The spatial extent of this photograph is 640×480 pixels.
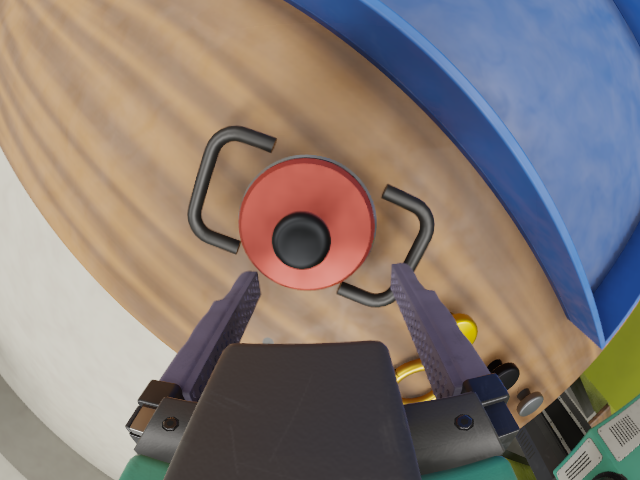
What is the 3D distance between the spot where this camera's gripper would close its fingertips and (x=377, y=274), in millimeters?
72

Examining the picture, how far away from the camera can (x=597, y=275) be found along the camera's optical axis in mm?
204

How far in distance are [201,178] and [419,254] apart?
5.66 inches

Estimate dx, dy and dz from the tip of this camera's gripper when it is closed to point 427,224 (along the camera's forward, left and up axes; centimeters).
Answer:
(-0.6, -6.3, 3.4)

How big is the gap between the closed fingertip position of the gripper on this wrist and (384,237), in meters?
0.072

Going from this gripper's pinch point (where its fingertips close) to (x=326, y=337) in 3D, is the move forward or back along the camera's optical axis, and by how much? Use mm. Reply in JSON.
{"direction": "forward", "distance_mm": 77}

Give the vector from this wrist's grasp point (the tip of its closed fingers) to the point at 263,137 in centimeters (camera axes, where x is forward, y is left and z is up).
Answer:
(-1.5, 3.6, 8.4)

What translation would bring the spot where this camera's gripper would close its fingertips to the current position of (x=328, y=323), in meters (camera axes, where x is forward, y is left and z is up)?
(0.072, -0.005, -0.050)

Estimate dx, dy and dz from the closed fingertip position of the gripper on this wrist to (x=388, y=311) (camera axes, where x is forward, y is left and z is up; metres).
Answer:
(0.067, -0.058, -0.039)

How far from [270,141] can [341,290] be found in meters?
0.103

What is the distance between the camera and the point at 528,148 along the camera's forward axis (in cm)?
17.3

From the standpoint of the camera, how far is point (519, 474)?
1061 millimetres

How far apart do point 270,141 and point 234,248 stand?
0.071m

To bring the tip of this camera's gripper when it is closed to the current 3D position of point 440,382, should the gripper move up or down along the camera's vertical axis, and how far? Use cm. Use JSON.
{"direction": "down", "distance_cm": 2.4}

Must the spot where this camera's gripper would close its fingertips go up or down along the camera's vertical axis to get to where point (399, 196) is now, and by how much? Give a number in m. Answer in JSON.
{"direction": "up", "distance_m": 0.050}

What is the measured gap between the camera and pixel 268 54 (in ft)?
0.569

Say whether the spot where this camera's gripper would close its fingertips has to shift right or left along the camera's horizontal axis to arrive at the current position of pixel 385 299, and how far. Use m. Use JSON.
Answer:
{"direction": "right", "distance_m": 0.041}

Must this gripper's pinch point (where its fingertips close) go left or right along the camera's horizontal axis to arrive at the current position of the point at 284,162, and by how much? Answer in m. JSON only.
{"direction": "left", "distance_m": 0.021}

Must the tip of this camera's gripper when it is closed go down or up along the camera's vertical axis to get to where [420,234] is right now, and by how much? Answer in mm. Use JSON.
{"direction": "up", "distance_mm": 28}

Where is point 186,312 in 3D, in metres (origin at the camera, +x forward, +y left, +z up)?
(0.243, 0.131, -0.071)
